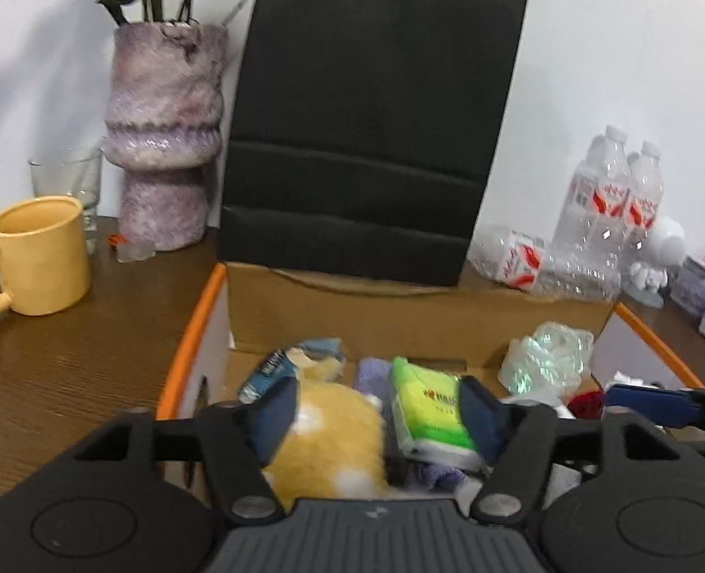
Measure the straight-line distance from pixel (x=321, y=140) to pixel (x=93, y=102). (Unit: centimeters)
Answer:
About 34.6 cm
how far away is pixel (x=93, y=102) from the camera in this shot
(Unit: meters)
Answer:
About 0.443 m
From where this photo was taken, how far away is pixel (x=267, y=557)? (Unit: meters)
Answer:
About 0.048 m
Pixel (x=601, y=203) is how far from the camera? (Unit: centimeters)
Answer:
About 47.0 cm
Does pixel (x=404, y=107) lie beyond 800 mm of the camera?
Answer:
No
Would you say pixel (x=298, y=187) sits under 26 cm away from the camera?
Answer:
No
